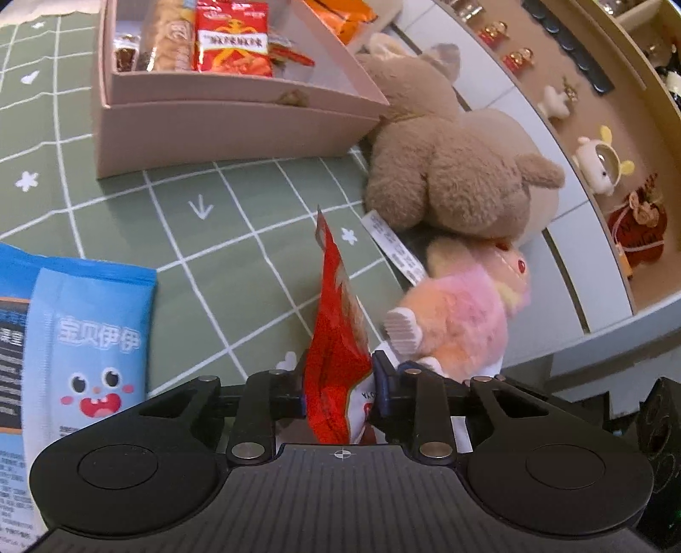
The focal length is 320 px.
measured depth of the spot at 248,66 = 176 mm
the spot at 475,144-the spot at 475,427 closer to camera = The spot at 475,427
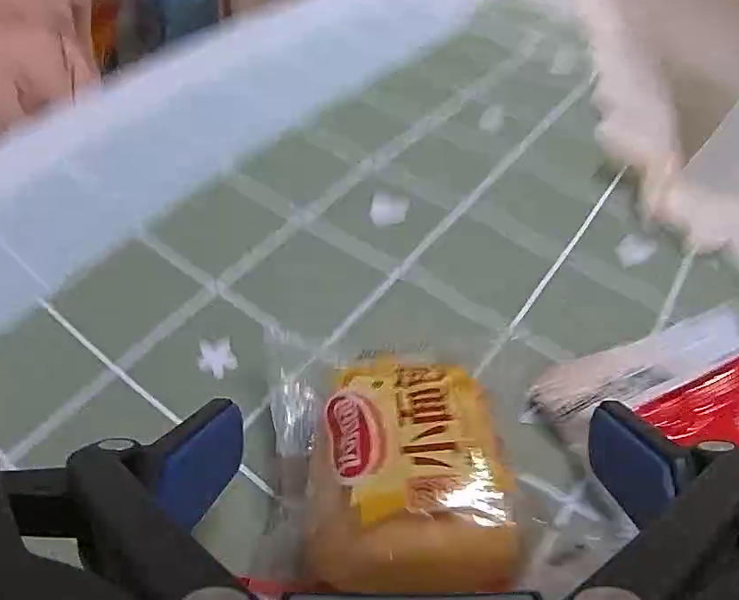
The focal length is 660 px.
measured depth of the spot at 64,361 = 214 mm
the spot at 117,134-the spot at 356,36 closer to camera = The spot at 117,134
